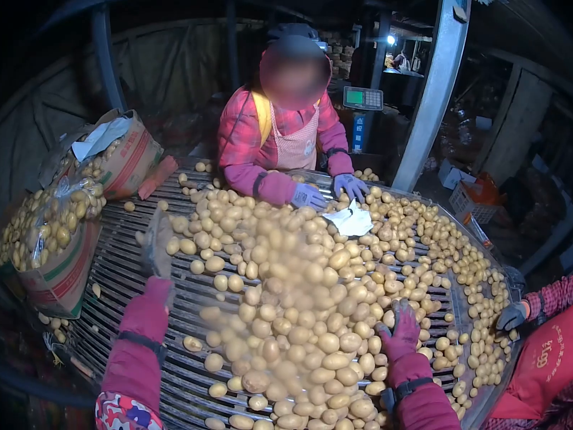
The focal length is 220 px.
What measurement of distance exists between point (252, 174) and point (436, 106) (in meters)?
0.691

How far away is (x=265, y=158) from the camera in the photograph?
79.1 cm

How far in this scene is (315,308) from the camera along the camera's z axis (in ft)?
1.597

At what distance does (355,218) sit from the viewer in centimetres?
70.0

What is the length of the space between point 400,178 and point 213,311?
0.831 m

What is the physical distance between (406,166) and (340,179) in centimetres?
28.3

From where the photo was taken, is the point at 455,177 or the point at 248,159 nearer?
the point at 248,159

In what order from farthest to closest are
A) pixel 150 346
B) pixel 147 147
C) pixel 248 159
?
pixel 147 147 > pixel 248 159 > pixel 150 346

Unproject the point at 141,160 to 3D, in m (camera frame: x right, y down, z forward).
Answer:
(-0.614, -0.246, 0.771)

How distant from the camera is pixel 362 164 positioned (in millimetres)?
1192

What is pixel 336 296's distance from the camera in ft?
1.612

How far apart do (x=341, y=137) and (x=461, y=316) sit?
0.814 meters

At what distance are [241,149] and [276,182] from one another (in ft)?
0.513

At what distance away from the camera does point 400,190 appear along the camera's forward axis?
0.847 meters

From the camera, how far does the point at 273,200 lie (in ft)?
2.343

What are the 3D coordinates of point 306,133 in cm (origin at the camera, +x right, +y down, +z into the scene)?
(6.6, -28.2, 71.9)

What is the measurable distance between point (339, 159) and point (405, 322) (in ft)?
2.004

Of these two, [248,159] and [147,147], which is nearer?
[248,159]

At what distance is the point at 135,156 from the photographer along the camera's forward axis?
0.720 m

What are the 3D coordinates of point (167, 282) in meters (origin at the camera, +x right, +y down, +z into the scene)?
(-0.303, 0.160, 0.481)

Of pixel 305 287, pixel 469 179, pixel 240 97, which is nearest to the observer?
pixel 305 287

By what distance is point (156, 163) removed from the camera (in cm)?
86.1

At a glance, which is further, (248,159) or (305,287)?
(248,159)
